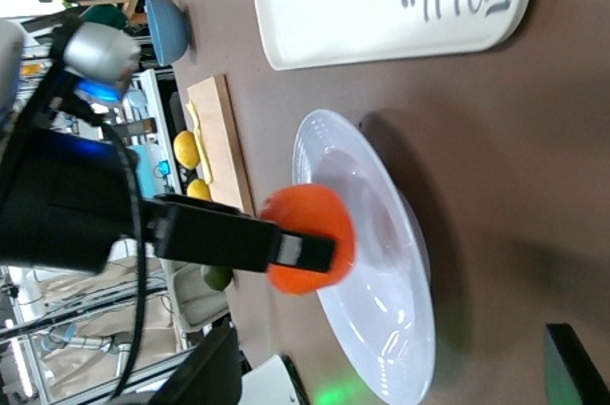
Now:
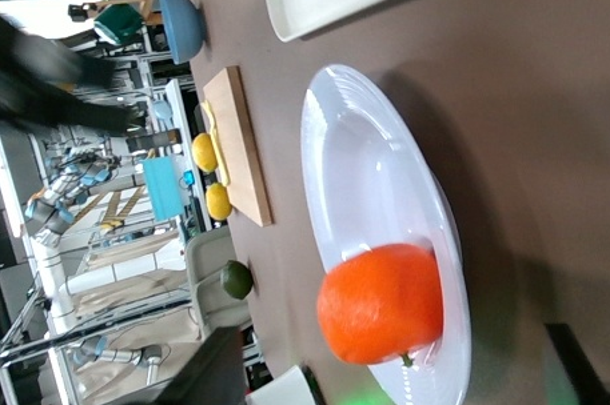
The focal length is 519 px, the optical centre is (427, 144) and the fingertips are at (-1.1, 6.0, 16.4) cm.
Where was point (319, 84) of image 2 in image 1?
[308, 126]
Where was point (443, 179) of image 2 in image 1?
[414, 207]
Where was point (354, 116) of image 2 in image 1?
[338, 153]
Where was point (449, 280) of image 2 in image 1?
[417, 292]
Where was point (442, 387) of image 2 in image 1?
[412, 376]
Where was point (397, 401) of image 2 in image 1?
[373, 388]
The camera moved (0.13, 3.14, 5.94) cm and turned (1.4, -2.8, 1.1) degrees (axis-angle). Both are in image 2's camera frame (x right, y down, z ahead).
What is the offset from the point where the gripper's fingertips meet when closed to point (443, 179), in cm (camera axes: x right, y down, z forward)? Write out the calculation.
Same point in image 1: (414, 207)
Lens distortion: small
Corrected for the turn = (414, 207) rotated by (-1.4, 2.8, -1.1) degrees = (441, 220)
Disparity in y = 220 - 179 = 41 px
Pixels from centre = 220 - 144 = 76 px
Depth = (focal length * move down - pixels from centre * move ahead) / disparity = (519 * 3.14 - 76 * 5.94) / 41 = (1629.66 - 451.44) / 41 = 1178.22 / 41 = 28.7 cm
Right of the camera = (x - centre x) * depth / focal length = (443 - 427) * 28.7 / 519 = 0.9 cm
Down from the camera = (y - centre y) * depth / focal length = (179 - 144) * 28.7 / 519 = 1.9 cm
From the fingertips = (right, down, depth) - fingertips = (0.9, 1.9, 28.7) - (-1.1, 6.0, 16.4) = (2.0, -4.1, 12.3) cm
Would closing now pinch that exact spot? no
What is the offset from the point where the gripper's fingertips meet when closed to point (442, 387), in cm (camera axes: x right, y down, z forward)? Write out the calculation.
Same point in image 1: (412, 376)
Lens distortion: small
Corrected for the turn = (412, 376) rotated by (-1.4, 2.8, -1.1) degrees = (442, 391)
Disparity in y = 391 - 387 = 4 px, too small to triangulate
Estimated depth: about 27.0 cm
Right of the camera = (x - centre x) * depth / focal length = (442 - 427) * 27.0 / 519 = 0.8 cm
Down from the camera = (y - centre y) * depth / focal length = (387 - 144) * 27.0 / 519 = 12.6 cm
From the fingertips = (right, down, depth) - fingertips = (0.8, 12.6, 27.0) - (-1.1, 6.0, 16.4) = (1.9, 6.6, 10.6) cm
Would closing now pinch that exact spot? no
